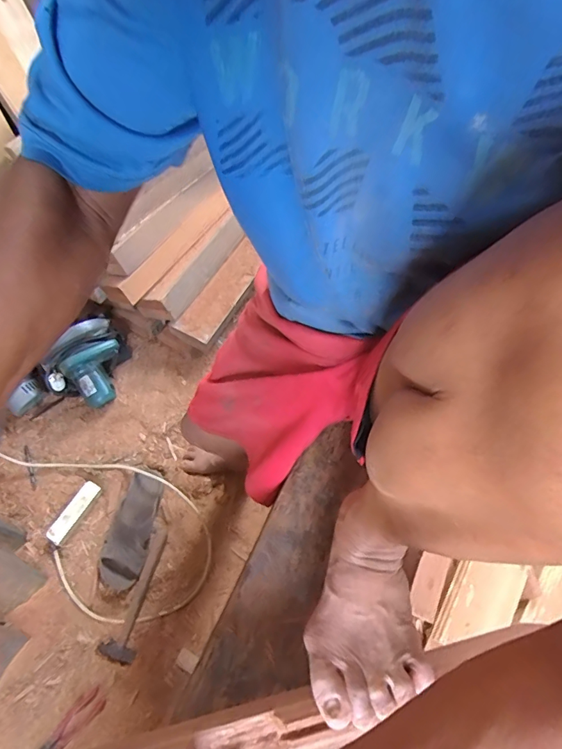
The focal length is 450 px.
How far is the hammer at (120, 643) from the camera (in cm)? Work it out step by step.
Edge pixels: (166, 528), (103, 657)
Actual span across the line of sight ≈ 34.4 cm
Apparent span = √((166 - 103)² + (657 - 528)²) = 144 px
Distance from the camera = focal length × actual span / apparent span = 450 × 34.4 / 144 = 107.5 cm
